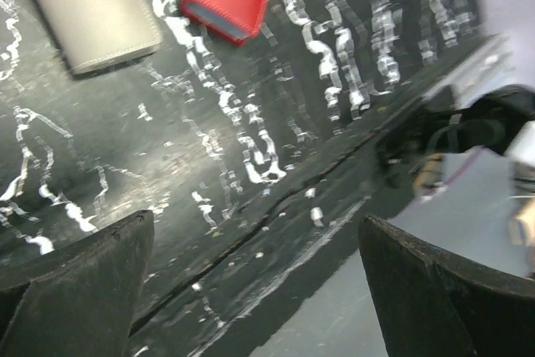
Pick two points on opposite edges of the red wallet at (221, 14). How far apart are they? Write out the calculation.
Real size: about 7.3 cm
Edge pixels: (184, 14), (264, 14)
Size in the image = 264 - 184 = 80 px
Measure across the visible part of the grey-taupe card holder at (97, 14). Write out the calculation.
Real size: about 7.2 cm
Edge pixels: (52, 30), (147, 2)
Size in the image = sqrt((147 - 52)^2 + (30 - 2)^2) = 99 px
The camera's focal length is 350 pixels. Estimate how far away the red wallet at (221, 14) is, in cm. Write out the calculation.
Depth = focal length * real size / size in the image = 350 * 7.3 / 80 = 31.9 cm
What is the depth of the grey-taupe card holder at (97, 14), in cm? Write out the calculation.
Depth = focal length * real size / size in the image = 350 * 7.2 / 99 = 25.5 cm
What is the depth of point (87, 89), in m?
0.279
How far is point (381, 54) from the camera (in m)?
0.461
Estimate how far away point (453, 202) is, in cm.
58.8
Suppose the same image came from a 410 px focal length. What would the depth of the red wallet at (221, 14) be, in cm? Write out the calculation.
Depth = focal length * real size / size in the image = 410 * 7.3 / 80 = 37.4 cm
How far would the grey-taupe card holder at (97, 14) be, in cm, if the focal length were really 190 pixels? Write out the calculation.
Depth = focal length * real size / size in the image = 190 * 7.2 / 99 = 13.8 cm
